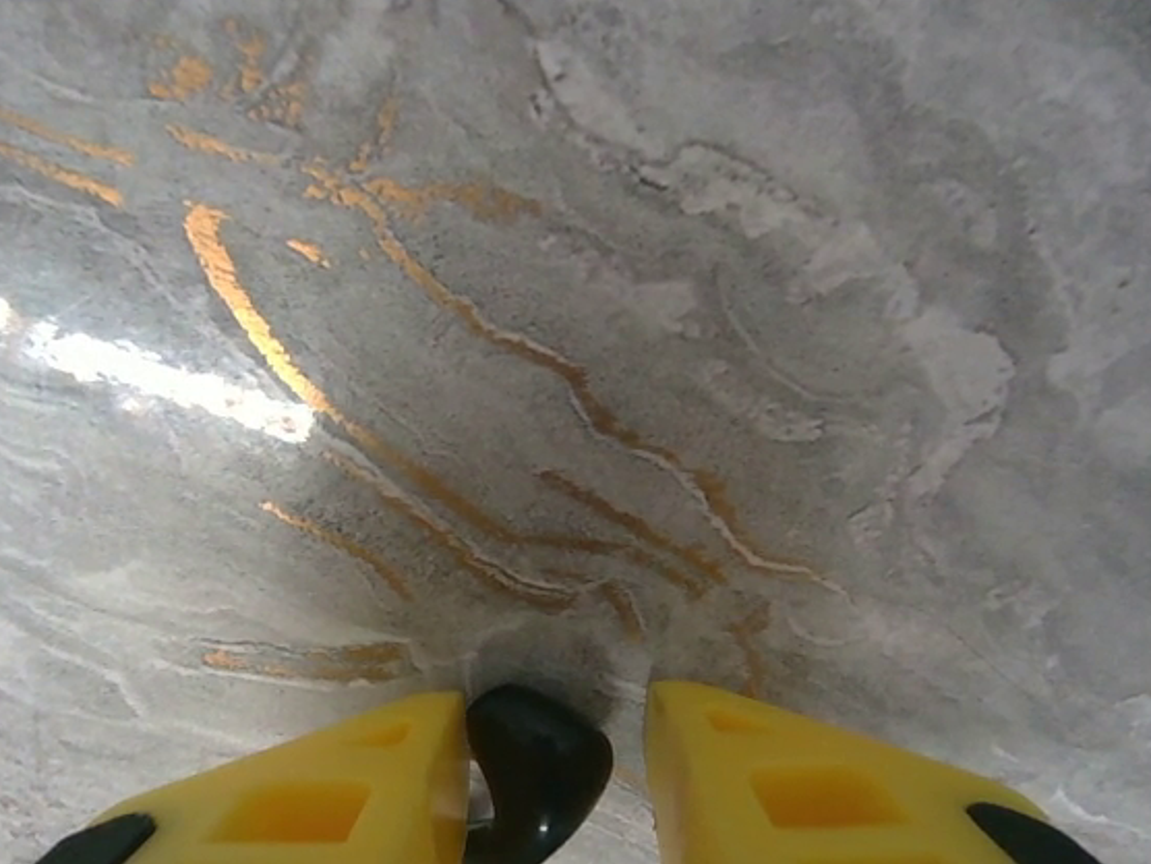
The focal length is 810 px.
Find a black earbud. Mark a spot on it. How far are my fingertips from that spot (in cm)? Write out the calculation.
Where the fingertips would meet: pixel (560, 723), depth ≈ 9.3 cm
Black earbud: pixel (545, 759), depth ≈ 8.6 cm
Ahead = object depth - fingertip depth = 8.6 - 9.3 = -0.7 cm
Right of the fingertips ≈ -0.2 cm
Down from the fingertips ≈ 0.1 cm
Straight-line distance = √(ahead² + right² + down²) = √((-0.7)² + (-0.2)² + 0.1²) = 0.7 cm
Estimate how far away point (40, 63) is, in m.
0.07
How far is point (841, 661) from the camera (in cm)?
8.9
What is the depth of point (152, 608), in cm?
8.8
